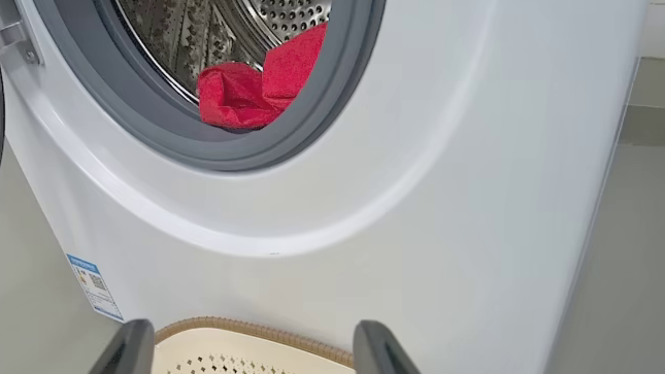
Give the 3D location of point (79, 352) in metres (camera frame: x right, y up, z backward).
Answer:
(-0.386, -0.249, -0.697)

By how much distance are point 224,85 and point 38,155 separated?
9.78 inches

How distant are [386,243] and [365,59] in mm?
132

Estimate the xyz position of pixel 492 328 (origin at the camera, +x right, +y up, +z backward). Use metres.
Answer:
(0.120, -0.107, -0.396)

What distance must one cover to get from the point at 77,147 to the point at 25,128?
2.92 inches

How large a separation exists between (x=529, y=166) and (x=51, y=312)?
78.4 cm

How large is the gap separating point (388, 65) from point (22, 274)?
2.827 feet

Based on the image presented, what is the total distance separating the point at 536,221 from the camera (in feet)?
1.116

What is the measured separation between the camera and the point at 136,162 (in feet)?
1.719

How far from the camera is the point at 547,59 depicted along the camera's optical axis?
0.298 metres

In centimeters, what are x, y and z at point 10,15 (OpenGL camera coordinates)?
(-31.6, 17.2, -49.1)

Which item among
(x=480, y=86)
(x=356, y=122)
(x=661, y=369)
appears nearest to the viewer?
(x=480, y=86)

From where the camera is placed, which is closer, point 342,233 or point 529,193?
point 529,193

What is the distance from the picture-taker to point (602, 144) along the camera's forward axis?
0.307m

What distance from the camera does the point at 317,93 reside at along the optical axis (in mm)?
387

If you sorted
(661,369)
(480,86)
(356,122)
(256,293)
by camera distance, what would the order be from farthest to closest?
(661,369) > (256,293) > (356,122) > (480,86)

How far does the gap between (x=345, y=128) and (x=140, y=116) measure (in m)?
0.219

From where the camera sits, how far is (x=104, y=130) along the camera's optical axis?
1.718ft

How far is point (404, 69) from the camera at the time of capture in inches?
14.02

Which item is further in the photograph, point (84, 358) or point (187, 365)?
point (84, 358)

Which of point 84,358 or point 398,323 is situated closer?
point 398,323

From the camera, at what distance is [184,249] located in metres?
0.525

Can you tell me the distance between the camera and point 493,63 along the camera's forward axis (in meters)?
0.311
